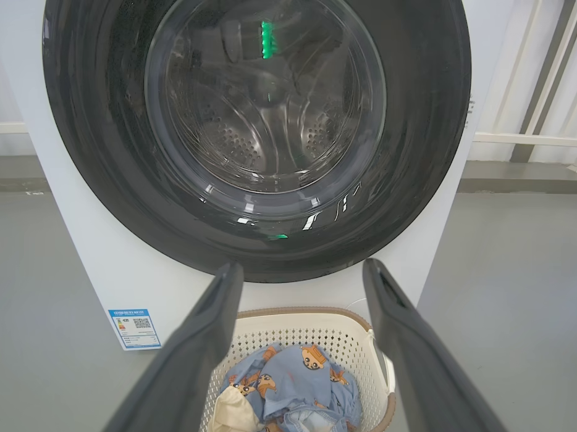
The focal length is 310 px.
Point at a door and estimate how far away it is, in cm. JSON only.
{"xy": [262, 129], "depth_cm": 43.9}
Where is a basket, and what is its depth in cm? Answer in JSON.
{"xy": [312, 327], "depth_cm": 55.2}
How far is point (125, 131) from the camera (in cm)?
35.8
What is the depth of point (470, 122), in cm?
42.1
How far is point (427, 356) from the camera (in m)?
0.072
